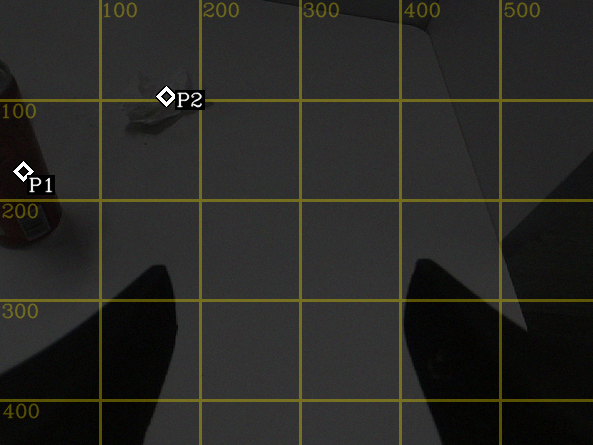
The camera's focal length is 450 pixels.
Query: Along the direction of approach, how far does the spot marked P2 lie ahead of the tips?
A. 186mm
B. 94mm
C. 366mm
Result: C.
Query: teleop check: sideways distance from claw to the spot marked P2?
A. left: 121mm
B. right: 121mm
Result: A.
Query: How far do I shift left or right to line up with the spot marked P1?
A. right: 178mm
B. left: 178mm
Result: B.
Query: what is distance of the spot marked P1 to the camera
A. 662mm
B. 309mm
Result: B.
